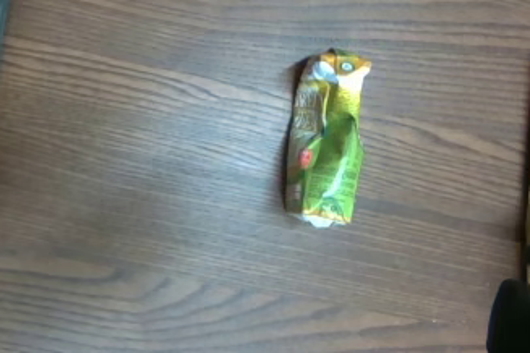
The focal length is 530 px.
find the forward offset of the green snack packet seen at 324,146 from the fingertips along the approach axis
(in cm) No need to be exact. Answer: 27
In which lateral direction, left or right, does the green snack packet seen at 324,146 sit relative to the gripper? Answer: right
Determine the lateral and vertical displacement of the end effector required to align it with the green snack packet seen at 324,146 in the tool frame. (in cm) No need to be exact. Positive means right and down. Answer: [9, 12]
